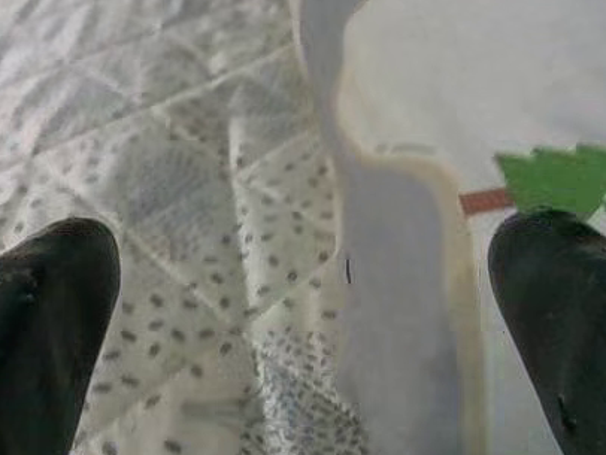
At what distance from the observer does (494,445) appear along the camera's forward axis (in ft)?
0.569

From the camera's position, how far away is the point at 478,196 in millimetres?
210

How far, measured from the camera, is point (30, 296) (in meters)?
0.070

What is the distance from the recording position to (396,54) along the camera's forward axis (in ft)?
0.924

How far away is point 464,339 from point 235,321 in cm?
16.2

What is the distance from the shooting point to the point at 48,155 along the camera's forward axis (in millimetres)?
407

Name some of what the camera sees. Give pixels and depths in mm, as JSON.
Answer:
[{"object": "tree label", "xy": [572, 176], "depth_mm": 201}, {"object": "quilted mattress", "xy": [12, 76], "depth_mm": 476}]

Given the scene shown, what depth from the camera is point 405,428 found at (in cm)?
19.9

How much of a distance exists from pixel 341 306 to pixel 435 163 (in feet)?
0.435

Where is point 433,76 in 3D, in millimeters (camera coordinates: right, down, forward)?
(55, -64, 259)

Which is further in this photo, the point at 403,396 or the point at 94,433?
the point at 94,433

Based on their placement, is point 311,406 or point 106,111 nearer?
point 311,406

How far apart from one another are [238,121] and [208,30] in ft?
0.480

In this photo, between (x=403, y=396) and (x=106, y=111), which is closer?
(x=403, y=396)

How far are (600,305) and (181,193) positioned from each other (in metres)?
0.340

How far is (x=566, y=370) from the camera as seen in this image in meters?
0.083

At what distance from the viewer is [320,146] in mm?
445

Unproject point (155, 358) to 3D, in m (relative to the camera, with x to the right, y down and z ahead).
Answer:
(-0.073, 0.065, 0.300)
